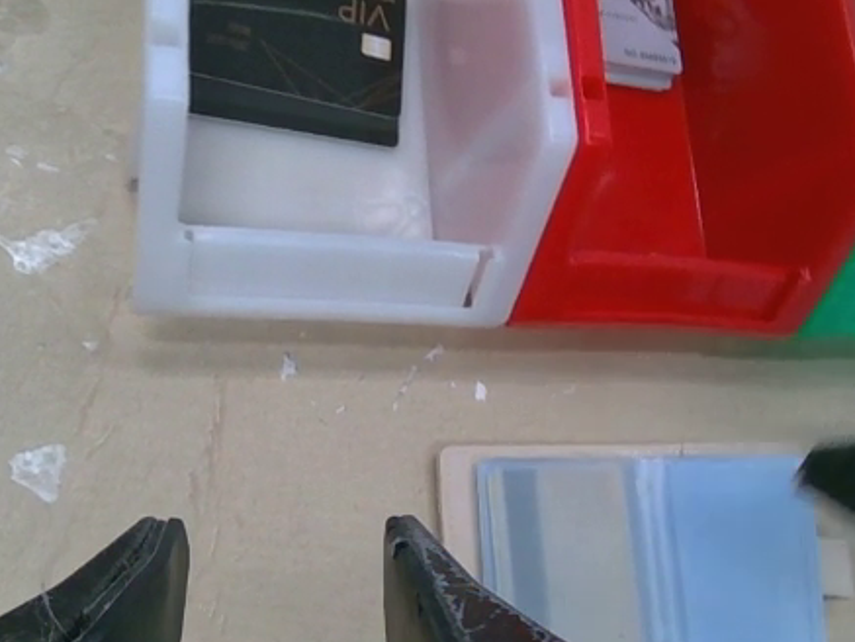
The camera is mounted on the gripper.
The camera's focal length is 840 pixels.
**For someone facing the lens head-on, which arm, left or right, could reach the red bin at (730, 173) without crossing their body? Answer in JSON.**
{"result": "left"}

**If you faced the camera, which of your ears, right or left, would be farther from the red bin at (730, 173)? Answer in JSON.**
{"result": "right"}

